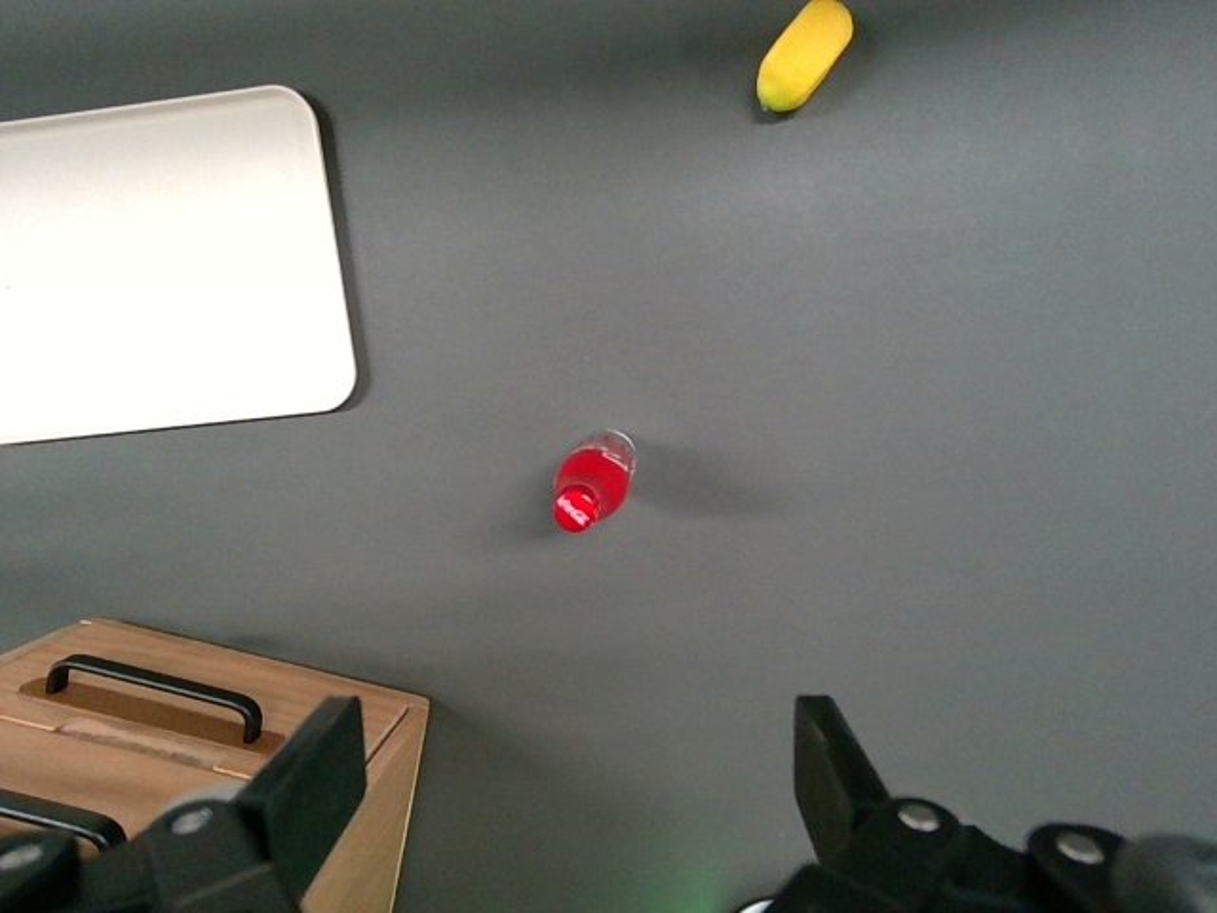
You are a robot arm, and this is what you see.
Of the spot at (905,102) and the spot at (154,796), the spot at (905,102) is lower.
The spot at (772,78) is 3 centimeters above the table.
